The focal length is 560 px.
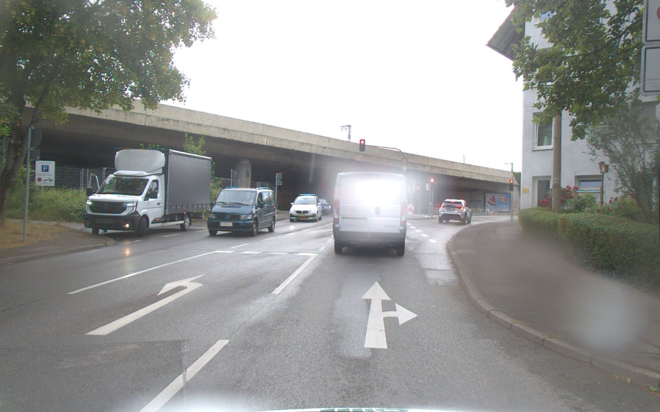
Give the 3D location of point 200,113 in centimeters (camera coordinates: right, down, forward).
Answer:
(-1076, -678, 4441)

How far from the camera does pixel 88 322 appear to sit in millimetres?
7044

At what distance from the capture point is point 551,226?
48.6ft

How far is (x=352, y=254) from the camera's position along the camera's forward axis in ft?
50.0

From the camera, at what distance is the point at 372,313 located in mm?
7843

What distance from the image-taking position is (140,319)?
7.34 metres

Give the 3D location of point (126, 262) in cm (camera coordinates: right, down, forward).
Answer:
(-497, 136, 1319)

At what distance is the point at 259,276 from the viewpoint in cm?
1112

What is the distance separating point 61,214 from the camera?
86.5 feet

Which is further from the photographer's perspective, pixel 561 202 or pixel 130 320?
pixel 561 202

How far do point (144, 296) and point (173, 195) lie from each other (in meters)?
14.1

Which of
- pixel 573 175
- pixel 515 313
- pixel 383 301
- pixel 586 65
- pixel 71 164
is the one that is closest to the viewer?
pixel 515 313

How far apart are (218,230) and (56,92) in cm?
817

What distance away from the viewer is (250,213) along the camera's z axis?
21.8m

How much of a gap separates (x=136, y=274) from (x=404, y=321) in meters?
6.29

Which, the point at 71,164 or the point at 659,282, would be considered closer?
the point at 659,282

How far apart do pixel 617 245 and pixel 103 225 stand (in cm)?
1654

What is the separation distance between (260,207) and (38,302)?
13.8m

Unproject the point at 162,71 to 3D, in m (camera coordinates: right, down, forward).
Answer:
(-6.01, -4.36, 19.30)

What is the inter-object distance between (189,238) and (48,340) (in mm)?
14397

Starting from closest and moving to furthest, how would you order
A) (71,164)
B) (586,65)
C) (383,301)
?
(383,301), (586,65), (71,164)

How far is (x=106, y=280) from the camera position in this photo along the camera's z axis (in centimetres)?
1059

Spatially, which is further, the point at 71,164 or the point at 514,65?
the point at 71,164
